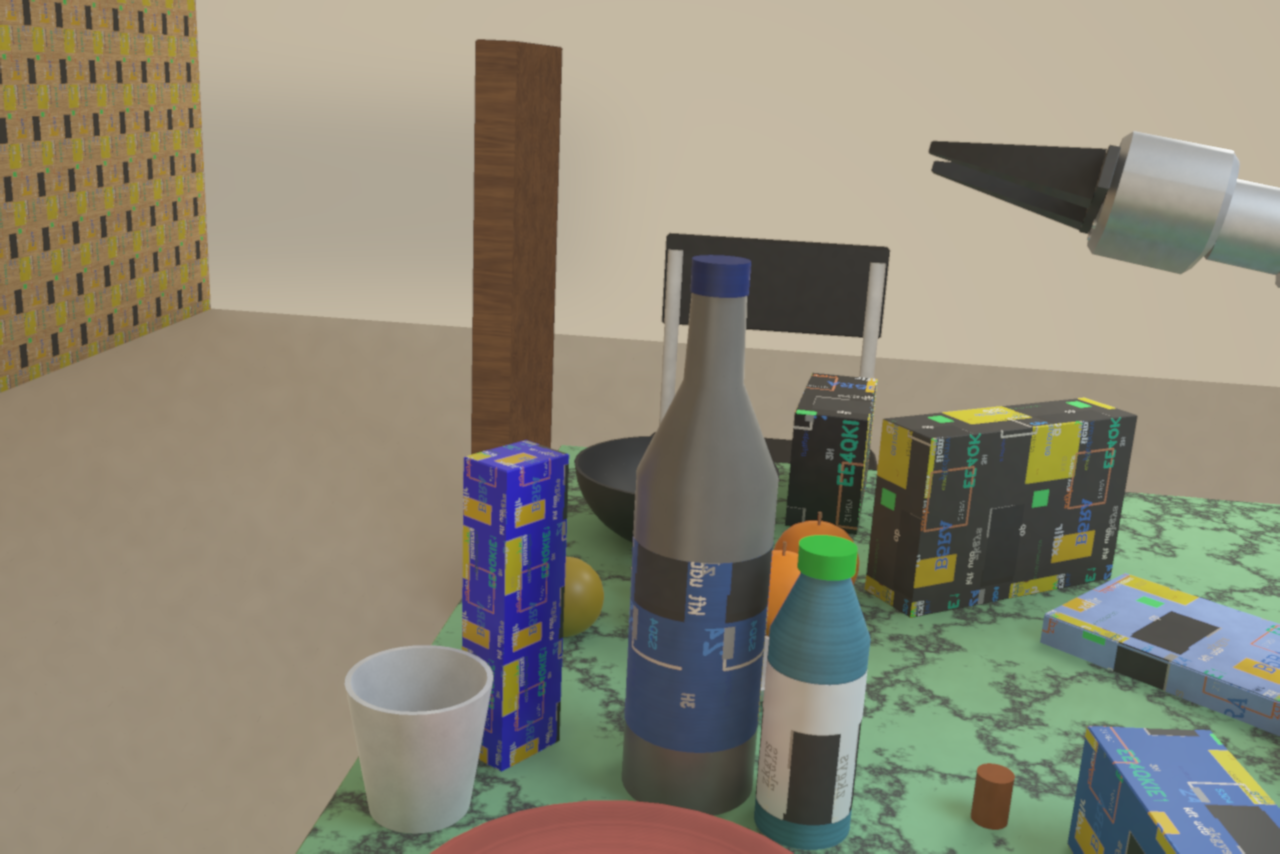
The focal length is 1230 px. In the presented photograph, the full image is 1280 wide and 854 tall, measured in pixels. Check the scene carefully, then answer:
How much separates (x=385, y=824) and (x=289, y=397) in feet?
12.407

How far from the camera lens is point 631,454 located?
3.739 feet

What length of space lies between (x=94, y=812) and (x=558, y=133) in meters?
1.597

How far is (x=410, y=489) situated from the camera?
3.414 m

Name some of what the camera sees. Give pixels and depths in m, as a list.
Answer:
- bottle (813, 702): 0.629 m
- box (831, 451): 1.093 m

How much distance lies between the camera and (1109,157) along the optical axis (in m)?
0.617

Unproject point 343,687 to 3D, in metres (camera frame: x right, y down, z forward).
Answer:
(-0.559, 0.492, 2.327)

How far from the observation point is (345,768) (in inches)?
81.22

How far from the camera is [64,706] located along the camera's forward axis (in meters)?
2.212

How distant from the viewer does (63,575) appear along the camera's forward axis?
275.4 cm

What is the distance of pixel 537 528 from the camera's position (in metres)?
0.687

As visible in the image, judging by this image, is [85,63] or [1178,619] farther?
[85,63]

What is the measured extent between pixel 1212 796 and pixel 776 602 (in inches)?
12.92

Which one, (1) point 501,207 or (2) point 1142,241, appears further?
(1) point 501,207

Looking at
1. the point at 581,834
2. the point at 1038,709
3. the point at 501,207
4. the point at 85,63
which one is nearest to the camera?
the point at 581,834

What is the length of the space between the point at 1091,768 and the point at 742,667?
187 millimetres

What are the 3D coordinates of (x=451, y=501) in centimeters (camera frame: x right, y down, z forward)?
(-51.0, 20.2, 333.7)

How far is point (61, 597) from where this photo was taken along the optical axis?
104.10 inches
